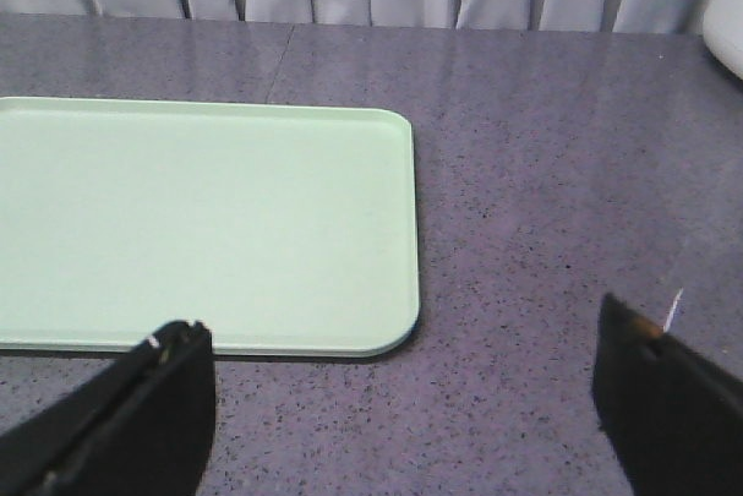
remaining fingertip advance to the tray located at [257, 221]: 11 inches
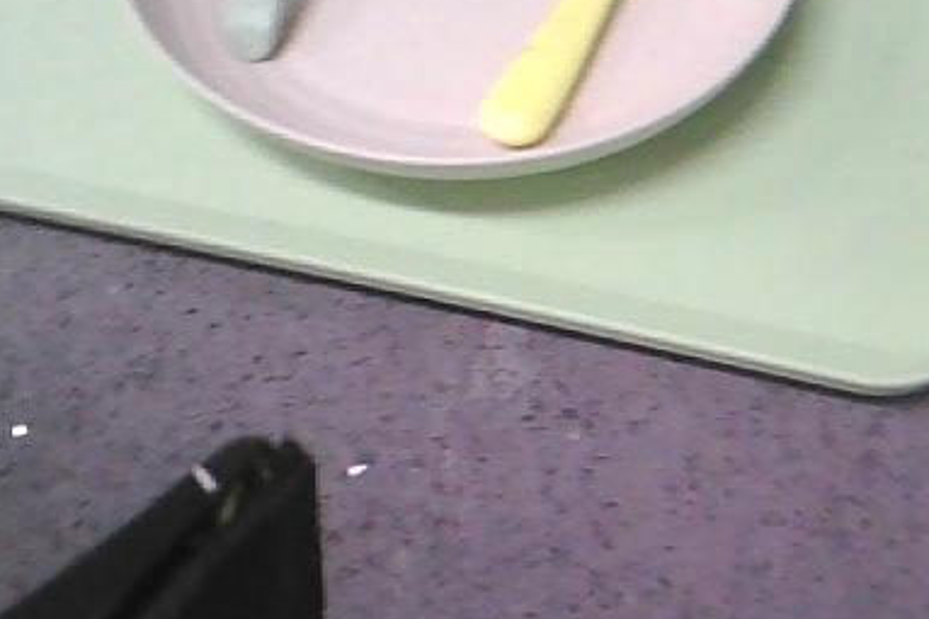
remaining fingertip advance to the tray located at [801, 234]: 9 inches
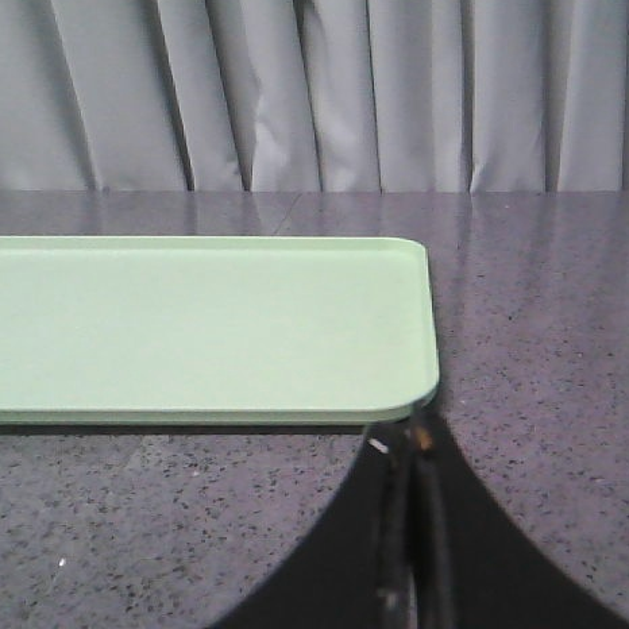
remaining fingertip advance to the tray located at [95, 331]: 10 inches
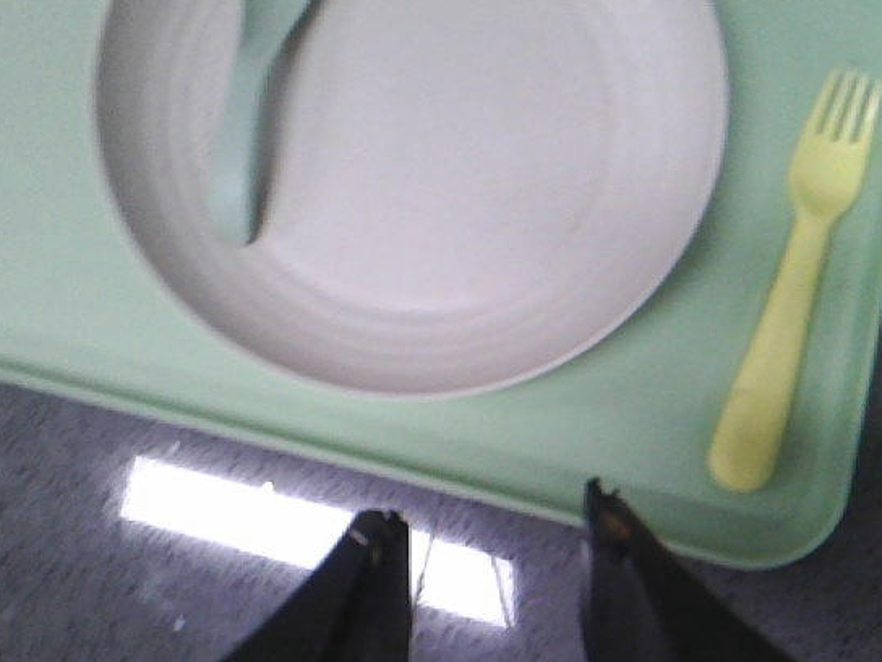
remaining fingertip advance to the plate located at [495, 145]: 9 inches
